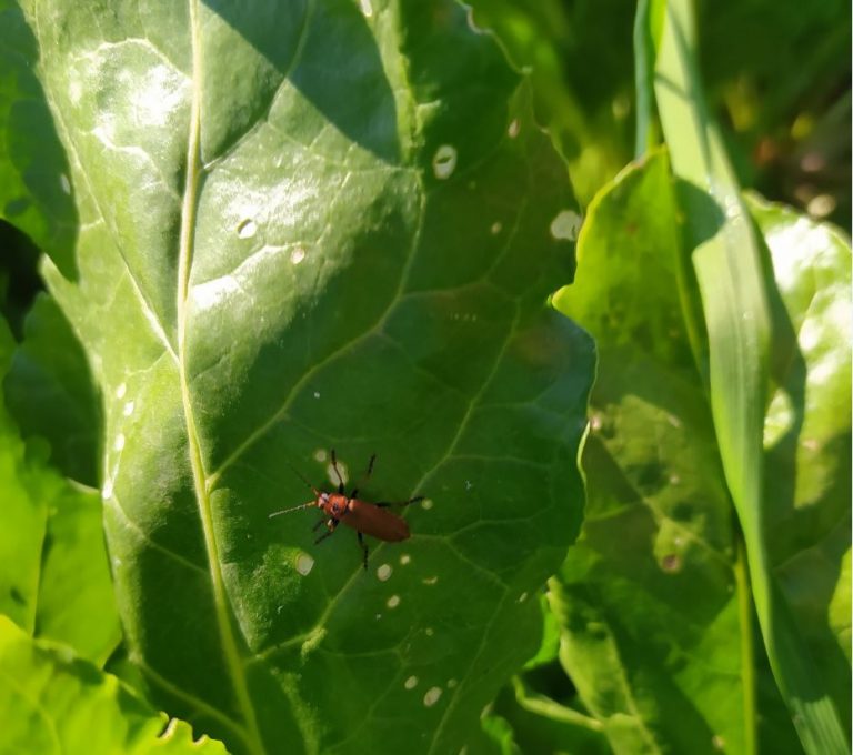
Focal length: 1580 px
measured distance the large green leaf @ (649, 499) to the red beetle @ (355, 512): 4.6 cm
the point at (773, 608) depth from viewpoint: 20.5 cm
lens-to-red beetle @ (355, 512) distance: 19.5 cm
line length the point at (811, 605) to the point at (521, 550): 4.2 cm
